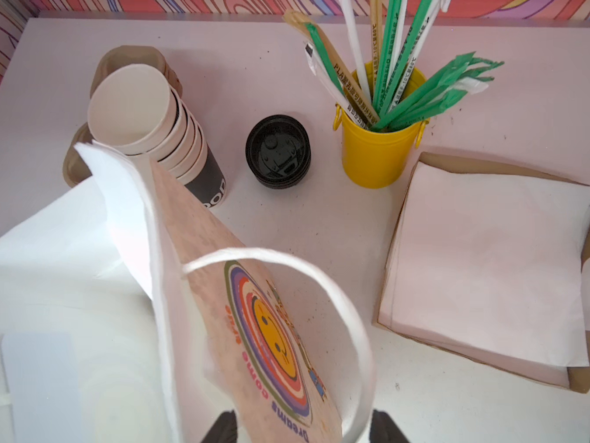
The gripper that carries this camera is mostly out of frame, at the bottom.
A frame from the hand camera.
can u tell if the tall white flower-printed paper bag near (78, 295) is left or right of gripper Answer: Left.
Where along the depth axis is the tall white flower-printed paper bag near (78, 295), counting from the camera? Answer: ~20.3 centimeters.
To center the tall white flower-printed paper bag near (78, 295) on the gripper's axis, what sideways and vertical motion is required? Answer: 15.6 centimeters to the left, then 2.3 centimeters down.
